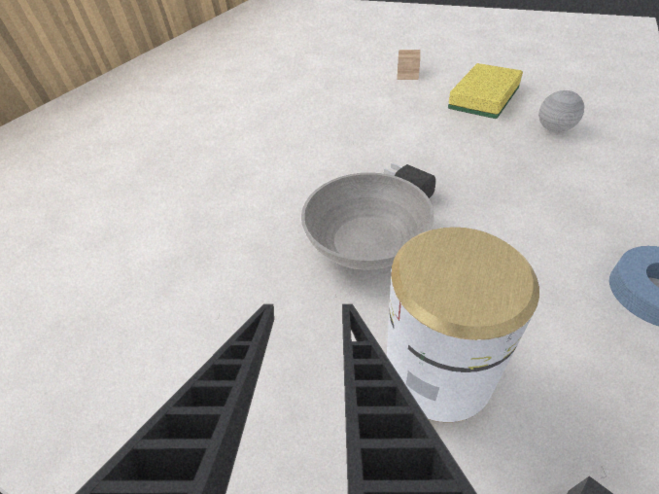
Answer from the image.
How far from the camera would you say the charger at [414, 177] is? About 39.3 centimeters.
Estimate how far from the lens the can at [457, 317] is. About 18.2 centimeters.
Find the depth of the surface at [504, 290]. About 19.0 centimeters.
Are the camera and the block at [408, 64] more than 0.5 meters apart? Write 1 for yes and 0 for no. 1
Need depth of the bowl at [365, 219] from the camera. About 39.0 centimeters.
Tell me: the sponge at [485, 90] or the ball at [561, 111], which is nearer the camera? The ball.
